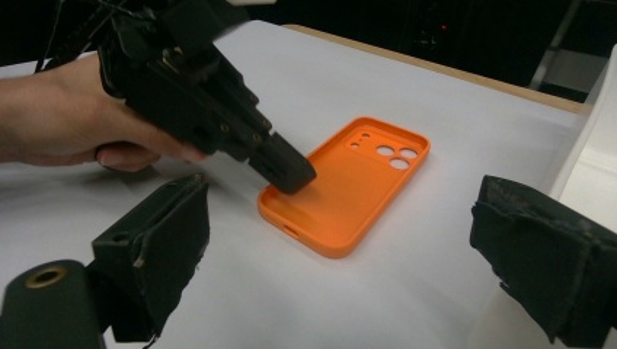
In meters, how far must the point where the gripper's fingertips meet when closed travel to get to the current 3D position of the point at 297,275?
0.090

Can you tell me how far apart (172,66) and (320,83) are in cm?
26.0

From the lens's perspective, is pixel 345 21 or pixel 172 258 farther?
pixel 345 21

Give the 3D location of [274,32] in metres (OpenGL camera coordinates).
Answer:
(-0.062, 0.261, -0.583)

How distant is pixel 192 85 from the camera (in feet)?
0.560

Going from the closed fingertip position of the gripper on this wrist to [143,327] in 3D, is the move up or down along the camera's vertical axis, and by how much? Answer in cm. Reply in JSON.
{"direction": "down", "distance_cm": 2.6}

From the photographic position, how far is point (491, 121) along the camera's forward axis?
13.22 inches

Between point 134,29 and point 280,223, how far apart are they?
0.448ft

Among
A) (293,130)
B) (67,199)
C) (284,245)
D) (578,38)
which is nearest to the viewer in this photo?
(284,245)

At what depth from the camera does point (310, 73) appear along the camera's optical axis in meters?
0.429

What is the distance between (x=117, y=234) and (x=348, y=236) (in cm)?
16.0

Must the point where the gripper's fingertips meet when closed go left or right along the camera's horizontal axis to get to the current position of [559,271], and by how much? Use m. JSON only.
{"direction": "right", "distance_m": 0.038}

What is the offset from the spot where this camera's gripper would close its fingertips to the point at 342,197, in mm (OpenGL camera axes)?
(17, -11, -123)

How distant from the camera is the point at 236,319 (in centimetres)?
16.3

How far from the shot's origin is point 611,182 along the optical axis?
0.253 m

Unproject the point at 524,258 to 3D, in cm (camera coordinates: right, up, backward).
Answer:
(4.6, -1.8, -6.6)

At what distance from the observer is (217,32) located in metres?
0.162

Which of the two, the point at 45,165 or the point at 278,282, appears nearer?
the point at 278,282

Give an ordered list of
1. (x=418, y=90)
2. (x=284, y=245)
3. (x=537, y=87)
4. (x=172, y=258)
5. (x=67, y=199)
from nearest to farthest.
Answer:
(x=172, y=258) → (x=284, y=245) → (x=67, y=199) → (x=418, y=90) → (x=537, y=87)

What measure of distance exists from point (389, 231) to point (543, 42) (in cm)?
161.8

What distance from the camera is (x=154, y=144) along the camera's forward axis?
0.185m

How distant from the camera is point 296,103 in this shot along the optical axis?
0.355 metres

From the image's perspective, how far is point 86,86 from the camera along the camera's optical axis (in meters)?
0.180

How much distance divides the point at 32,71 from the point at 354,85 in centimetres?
42.0

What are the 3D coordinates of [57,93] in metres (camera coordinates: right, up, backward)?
(-0.146, 0.047, -0.183)

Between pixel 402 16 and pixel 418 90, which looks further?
pixel 402 16

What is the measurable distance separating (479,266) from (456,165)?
10.6cm
